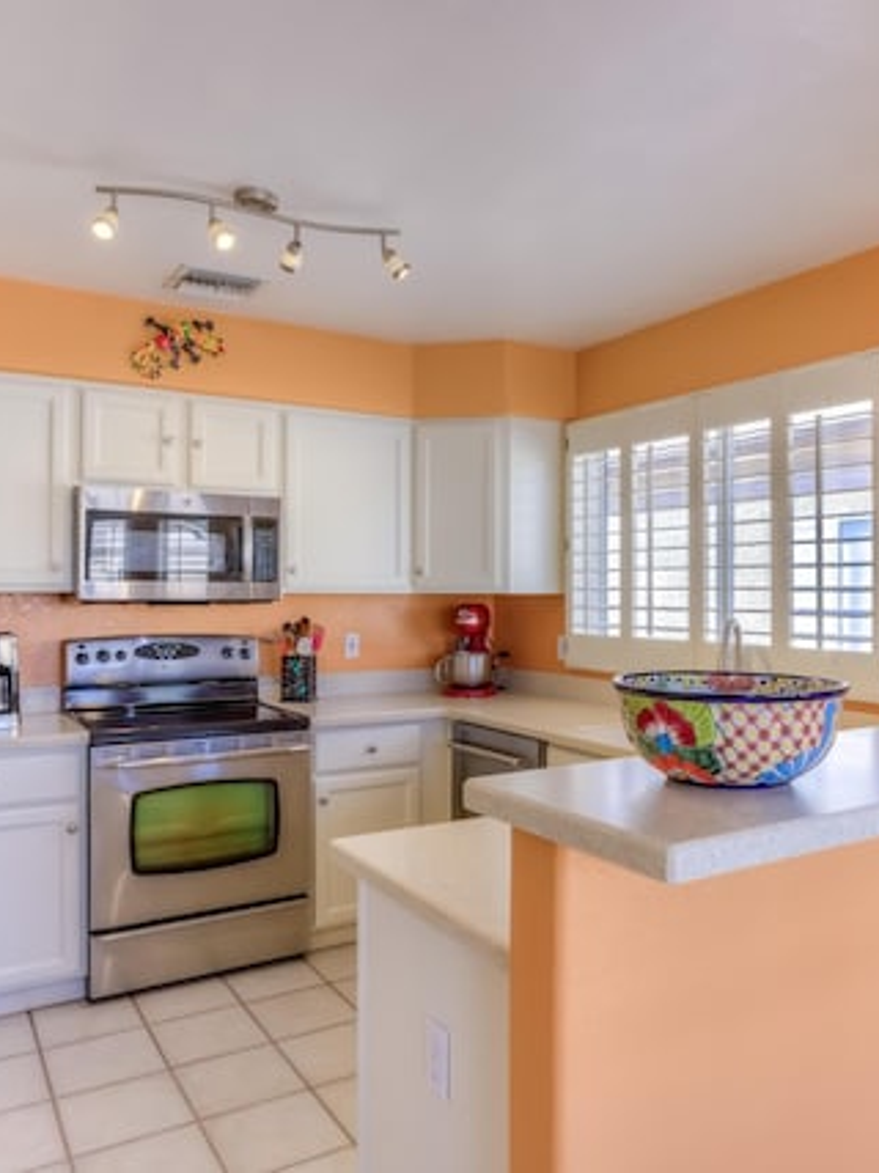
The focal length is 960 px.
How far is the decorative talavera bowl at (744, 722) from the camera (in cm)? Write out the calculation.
Edges: (624, 728), (838, 728)
Physical span ≈ 26.0 cm
Span in the image = 838 − 624 = 214 px
Depth = focal length × physical span ÷ span in the image = 960 × 26.0 ÷ 214 = 116.6 cm
